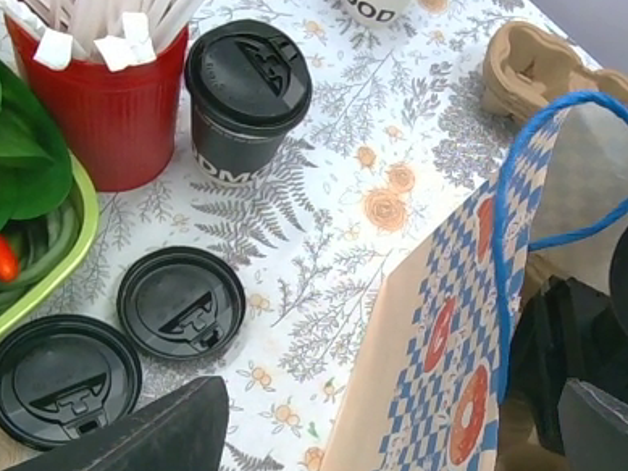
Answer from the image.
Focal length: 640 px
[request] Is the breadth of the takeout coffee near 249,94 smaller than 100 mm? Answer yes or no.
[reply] Yes
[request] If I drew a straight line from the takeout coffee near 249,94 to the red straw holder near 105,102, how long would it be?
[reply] 94 mm
